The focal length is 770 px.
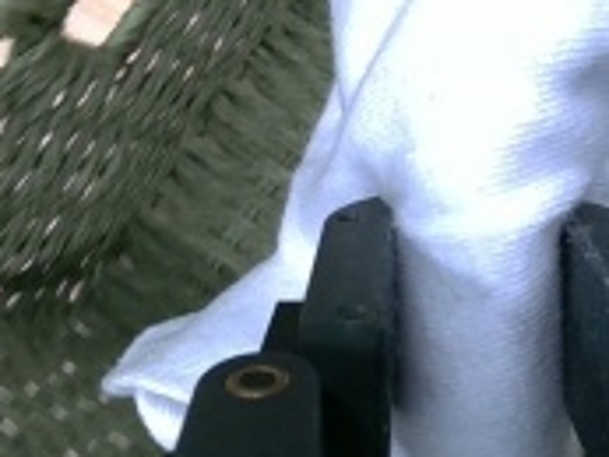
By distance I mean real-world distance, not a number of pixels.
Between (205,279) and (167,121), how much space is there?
0.055m

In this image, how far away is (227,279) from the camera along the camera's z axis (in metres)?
0.262

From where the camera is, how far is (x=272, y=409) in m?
0.068

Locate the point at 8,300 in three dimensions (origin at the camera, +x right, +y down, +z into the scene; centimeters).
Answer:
(-8.2, 2.0, 22.9)

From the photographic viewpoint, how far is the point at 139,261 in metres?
0.270

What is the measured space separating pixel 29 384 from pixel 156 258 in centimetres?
6.8

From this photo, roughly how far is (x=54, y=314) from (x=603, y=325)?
0.208 metres

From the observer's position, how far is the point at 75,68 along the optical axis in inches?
7.35

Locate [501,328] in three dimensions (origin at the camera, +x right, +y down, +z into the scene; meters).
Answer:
(0.024, 0.012, 0.091)

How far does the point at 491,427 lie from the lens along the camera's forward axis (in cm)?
9.5

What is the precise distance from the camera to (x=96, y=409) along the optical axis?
0.220m

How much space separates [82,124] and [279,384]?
0.151 m

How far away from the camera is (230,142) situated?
0.263 metres

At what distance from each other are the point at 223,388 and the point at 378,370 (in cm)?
1.5

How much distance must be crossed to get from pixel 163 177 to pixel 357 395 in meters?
0.199

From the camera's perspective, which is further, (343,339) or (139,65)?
(139,65)

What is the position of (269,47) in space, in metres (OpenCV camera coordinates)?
(-0.011, -0.061, 0.259)

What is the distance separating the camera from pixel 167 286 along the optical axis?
26.7 centimetres

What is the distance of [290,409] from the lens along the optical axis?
0.068 meters
